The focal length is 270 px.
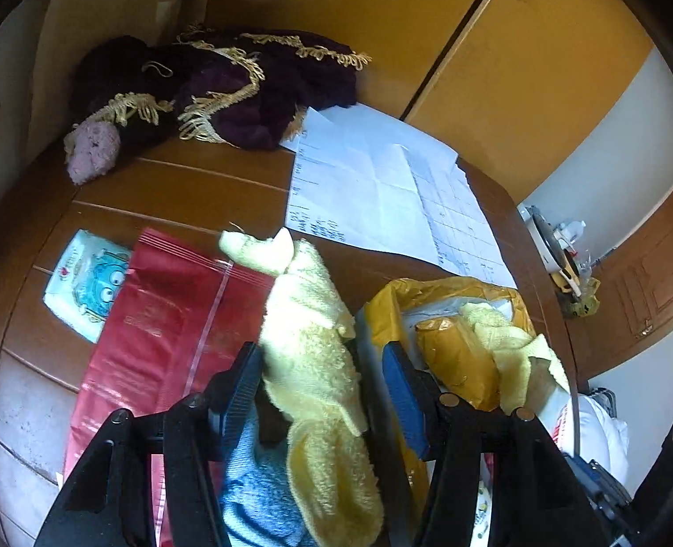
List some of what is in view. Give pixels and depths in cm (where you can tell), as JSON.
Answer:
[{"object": "blue towel", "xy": [256, 495], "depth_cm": 8.1}, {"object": "tissue pack", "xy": [88, 292], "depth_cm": 9.7}, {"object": "purple fringed cloth", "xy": [229, 93], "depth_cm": 19.7}, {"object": "pale yellow towel", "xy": [309, 341], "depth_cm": 11.4}, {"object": "pink plush", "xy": [92, 151]}, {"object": "red foil bag", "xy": [159, 332], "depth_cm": 10.2}]

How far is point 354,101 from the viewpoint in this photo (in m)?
0.378

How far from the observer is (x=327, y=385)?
0.106 meters

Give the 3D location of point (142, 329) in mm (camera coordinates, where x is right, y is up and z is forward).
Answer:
(-88, -26, 99)

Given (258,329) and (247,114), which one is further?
(247,114)

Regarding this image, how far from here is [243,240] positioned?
0.530ft

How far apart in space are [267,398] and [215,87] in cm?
25.9

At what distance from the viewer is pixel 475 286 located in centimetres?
19.5

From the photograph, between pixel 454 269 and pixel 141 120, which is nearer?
pixel 141 120

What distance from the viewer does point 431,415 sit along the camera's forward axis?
0.072 m

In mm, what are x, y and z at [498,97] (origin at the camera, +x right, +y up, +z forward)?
(311, 330, 365)

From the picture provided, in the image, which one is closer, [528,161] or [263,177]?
[263,177]

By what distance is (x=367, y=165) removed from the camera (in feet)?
0.971

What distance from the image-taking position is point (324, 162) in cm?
26.6

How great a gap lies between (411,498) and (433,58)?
54.2 cm

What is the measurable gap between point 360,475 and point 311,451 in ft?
0.077

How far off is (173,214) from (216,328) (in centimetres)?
10.3

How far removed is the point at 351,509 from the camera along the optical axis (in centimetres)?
7.7
